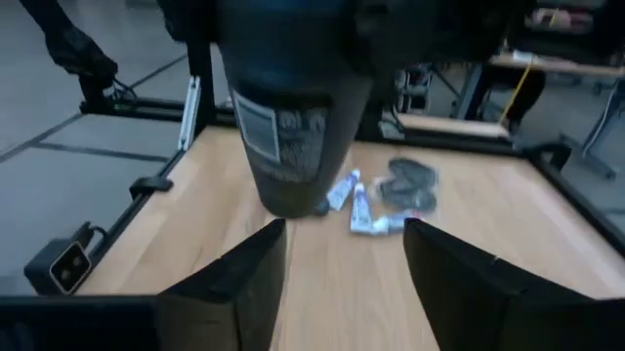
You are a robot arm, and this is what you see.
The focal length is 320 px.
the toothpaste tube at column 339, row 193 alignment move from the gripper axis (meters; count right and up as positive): [0.029, -0.148]
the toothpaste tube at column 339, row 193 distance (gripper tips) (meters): 0.407
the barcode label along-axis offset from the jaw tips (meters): 0.007
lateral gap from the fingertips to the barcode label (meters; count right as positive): -0.029
